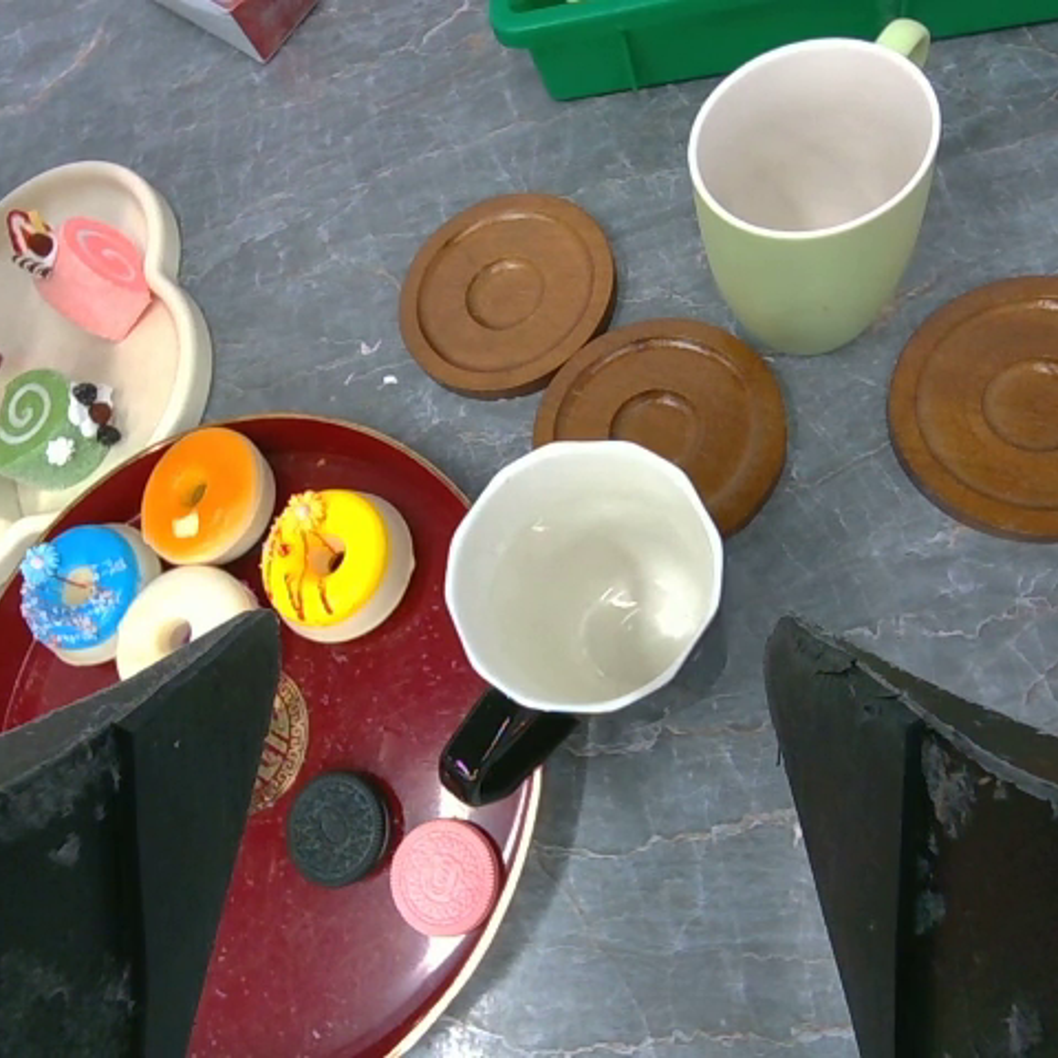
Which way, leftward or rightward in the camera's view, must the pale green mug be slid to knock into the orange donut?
Leftward.

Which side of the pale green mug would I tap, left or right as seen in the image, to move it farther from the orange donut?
Left.

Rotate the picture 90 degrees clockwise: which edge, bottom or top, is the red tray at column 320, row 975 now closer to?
Top.

